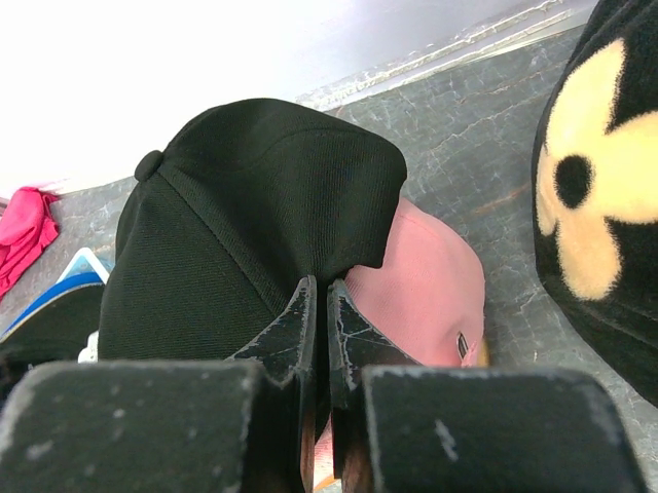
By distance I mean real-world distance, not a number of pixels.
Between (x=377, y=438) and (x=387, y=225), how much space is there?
13.2 cm

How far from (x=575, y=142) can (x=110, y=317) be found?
205mm

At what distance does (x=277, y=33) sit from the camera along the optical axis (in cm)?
39.1

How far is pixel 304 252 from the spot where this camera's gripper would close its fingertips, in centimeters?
1.7

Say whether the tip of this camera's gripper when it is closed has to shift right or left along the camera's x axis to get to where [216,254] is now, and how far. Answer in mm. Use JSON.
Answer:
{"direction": "left", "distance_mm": 40}

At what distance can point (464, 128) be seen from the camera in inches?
15.58

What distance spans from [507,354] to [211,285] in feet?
0.884

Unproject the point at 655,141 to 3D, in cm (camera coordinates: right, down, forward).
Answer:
(12.0, -3.9, 14.6)

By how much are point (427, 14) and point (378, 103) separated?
0.329ft

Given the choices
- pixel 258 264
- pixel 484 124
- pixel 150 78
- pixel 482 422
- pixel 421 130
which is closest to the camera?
pixel 482 422

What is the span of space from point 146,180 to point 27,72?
0.412 metres

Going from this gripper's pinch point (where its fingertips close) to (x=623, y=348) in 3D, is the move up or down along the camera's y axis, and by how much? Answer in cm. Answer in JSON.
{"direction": "down", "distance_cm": 3.5}

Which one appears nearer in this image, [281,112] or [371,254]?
[371,254]

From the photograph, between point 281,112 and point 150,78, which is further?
point 150,78

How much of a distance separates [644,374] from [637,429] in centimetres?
10.5

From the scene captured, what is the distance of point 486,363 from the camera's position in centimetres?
32.3

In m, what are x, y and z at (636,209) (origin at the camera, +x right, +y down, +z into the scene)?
(0.120, -0.015, 0.154)

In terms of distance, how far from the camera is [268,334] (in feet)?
0.306

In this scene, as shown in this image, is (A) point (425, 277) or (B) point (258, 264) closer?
(B) point (258, 264)

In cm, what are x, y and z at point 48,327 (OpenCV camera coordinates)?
(-32.5, 9.2, 46.1)

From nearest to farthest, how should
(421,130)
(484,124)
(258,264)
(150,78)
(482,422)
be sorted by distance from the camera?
(482,422) < (258,264) < (484,124) < (421,130) < (150,78)

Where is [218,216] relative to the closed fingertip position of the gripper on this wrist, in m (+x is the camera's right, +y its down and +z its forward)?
(-0.040, -0.029, 0.003)

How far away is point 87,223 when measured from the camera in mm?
646

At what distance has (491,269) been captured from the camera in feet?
1.138

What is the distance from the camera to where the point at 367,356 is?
0.080m

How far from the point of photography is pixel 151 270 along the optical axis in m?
0.149

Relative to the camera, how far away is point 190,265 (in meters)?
0.148
